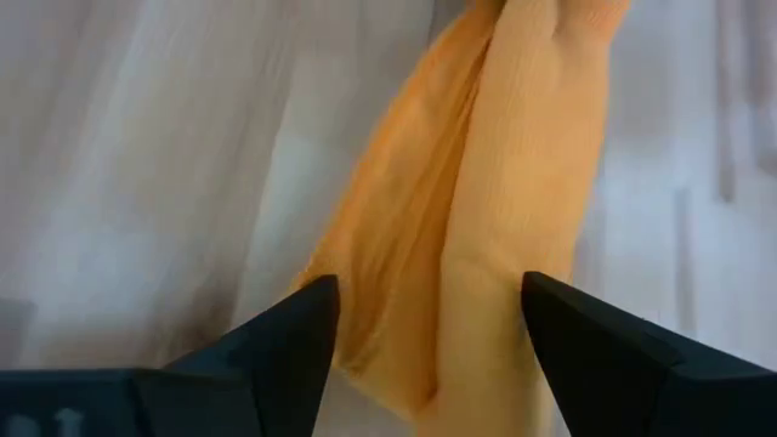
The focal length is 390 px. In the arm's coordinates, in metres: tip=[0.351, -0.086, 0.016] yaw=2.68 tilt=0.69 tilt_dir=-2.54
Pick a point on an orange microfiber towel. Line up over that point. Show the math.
Orange microfiber towel: pixel (459, 213)
Going straight down, the gripper lands at: (408, 294)
Offset right in the image ≈ 0.011 m
Offset up in the image ≈ 0.023 m
Image right, in the arm's axes = (cos(yaw), sin(yaw)) = (cos(2.68), sin(2.68)) = (-0.895, 0.445)
Image up, in the arm's axes = (-sin(yaw), cos(yaw)) = (-0.445, -0.895)
Move = offset right × image right + offset up × image up = 0.011 × (-0.895, 0.445) + 0.023 × (-0.445, -0.895) = (-0.020, -0.016) m
Target = tip + move = (0.351, -0.086) + (-0.020, -0.016) = (0.331, -0.102) m
Distance to move = √((-0.020)² + (-0.016)²) = 0.026 m
Lined up before the move (within 0.02 m)? 0.026 ≥ 0.02, so no
